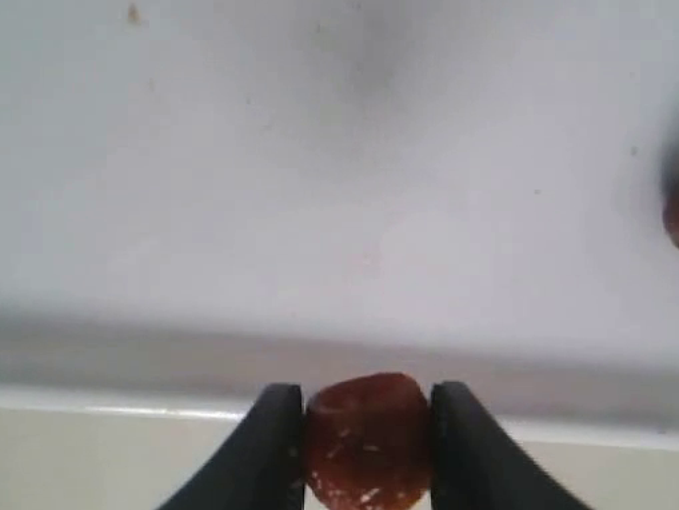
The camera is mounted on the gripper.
[request] I'd like to know which is nearer the camera: the point at (568, 499) or the point at (335, 7). Answer in a sentence.
[reply] The point at (568, 499) is in front.
[request] I'd like to know which is nearer the camera: the point at (83, 285) or the point at (208, 509). Answer in a sentence.
[reply] The point at (208, 509) is in front.
[request] Determine whether the point at (208, 32) is located at a distance greater than 5.8 cm from the camera.
[reply] yes
